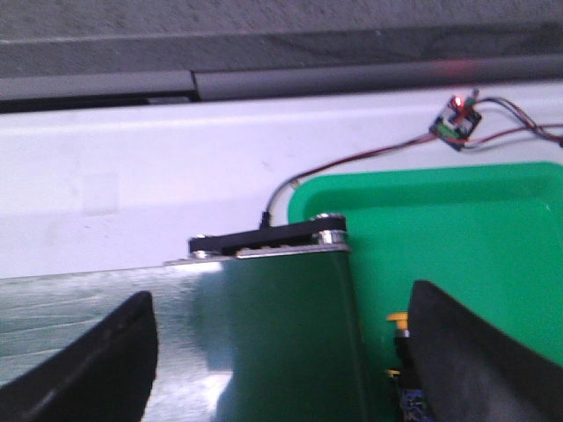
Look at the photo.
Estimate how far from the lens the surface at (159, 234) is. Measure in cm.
35.9

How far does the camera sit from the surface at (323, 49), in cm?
35.3

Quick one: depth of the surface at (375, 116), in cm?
41.6

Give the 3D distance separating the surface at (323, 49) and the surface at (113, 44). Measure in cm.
16.3

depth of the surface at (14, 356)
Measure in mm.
259

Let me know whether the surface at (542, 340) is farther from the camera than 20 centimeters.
yep

